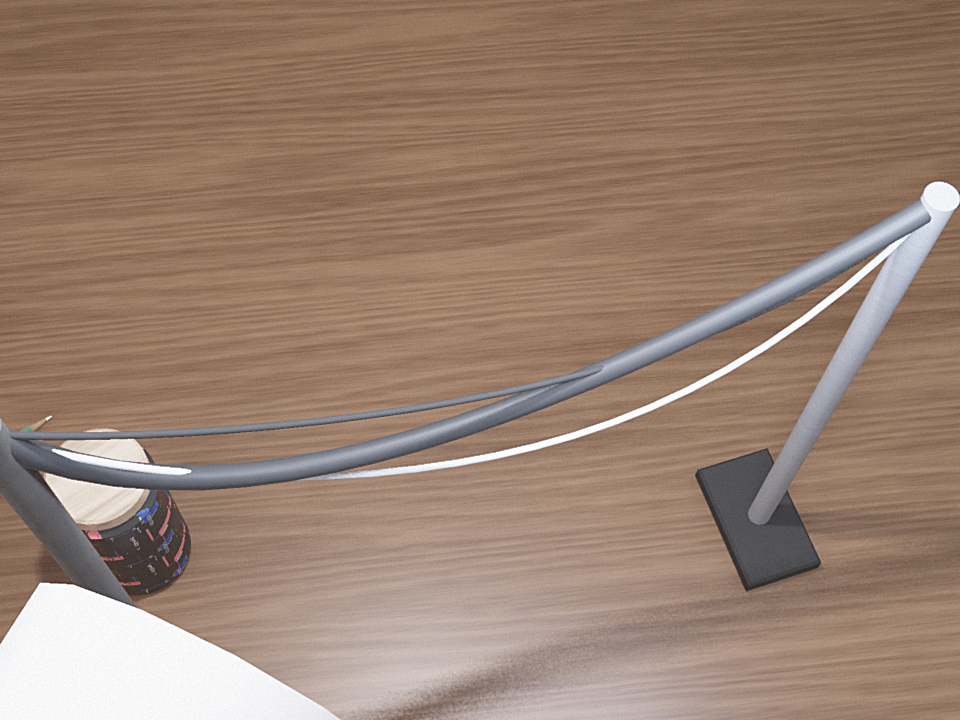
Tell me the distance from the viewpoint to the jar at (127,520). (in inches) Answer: 31.7 in
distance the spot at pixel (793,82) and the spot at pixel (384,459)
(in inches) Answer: 26.2 in
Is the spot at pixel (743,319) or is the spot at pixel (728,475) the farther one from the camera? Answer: The spot at pixel (728,475)
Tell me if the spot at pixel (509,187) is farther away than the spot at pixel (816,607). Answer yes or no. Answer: Yes
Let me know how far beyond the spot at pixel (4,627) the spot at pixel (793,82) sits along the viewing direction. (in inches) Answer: 9.2 in
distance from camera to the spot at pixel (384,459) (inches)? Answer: 24.4 in
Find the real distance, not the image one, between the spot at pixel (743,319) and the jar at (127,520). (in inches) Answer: 16.0 in
